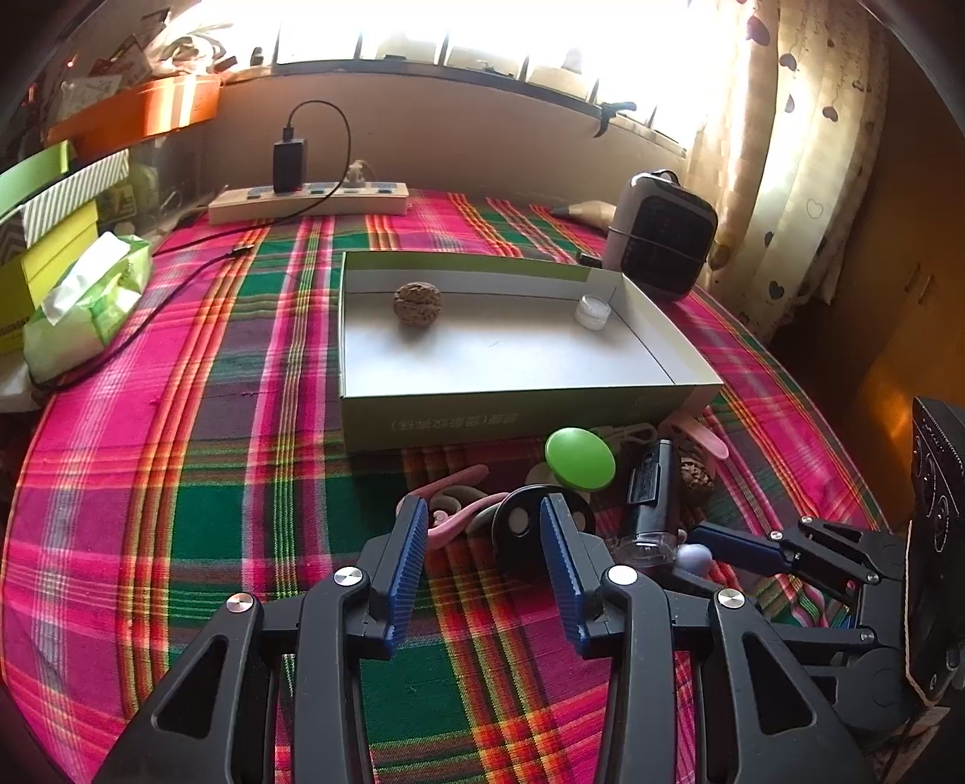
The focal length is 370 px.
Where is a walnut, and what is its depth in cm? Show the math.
Position in the image: (417, 306)
Opposite edges: (393, 304), (441, 304)
Apparent size = 441 − 393 = 48 px
True size ≈ 3.1 cm
Distance = focal length × true size ÷ apparent size = 370 × 3.1 ÷ 48 = 23.9 cm
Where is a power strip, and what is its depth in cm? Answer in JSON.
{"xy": [373, 197], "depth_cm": 37.1}
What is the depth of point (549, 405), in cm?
17.6
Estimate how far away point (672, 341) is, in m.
0.260
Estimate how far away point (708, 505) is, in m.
0.190
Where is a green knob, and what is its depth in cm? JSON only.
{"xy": [581, 461], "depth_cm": 15.3}
